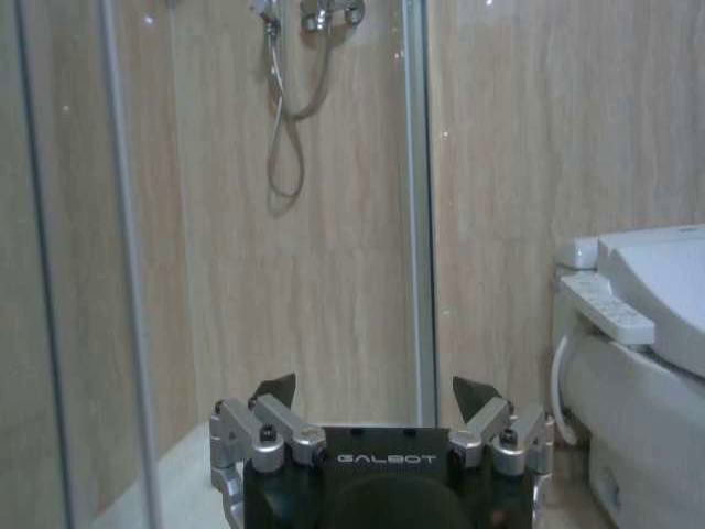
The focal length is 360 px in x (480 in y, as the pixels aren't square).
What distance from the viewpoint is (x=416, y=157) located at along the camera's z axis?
77.1cm

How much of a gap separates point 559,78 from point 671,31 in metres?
0.32

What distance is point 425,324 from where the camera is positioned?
2.599 feet

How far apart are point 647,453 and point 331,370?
84.9cm

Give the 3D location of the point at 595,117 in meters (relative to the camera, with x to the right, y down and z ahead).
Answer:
(0.729, -0.346, 1.105)

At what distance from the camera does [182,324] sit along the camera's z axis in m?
1.24

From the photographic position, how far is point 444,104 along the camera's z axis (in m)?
1.16

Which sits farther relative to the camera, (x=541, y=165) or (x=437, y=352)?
(x=541, y=165)

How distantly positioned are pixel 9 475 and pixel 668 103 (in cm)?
177.7

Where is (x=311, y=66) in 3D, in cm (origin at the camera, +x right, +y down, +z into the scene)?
(-16.1, -50.2, 119.7)

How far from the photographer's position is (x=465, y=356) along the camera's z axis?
1.18m

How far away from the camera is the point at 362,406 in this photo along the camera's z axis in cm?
122.2

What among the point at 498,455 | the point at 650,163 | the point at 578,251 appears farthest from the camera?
the point at 650,163

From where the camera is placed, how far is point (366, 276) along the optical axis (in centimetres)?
120.1

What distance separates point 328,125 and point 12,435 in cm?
97.0

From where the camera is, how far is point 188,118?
1.25 m

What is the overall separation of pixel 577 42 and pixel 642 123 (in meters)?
0.27

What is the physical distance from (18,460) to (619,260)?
1.30 meters

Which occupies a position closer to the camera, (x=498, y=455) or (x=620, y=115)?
(x=498, y=455)

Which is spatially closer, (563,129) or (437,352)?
(437,352)

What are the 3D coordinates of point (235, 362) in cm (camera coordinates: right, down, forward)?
(-44.3, 25.4, 127.6)

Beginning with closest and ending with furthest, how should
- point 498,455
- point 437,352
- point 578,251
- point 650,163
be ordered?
point 498,455
point 437,352
point 578,251
point 650,163

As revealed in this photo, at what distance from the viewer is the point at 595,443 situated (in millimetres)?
1024
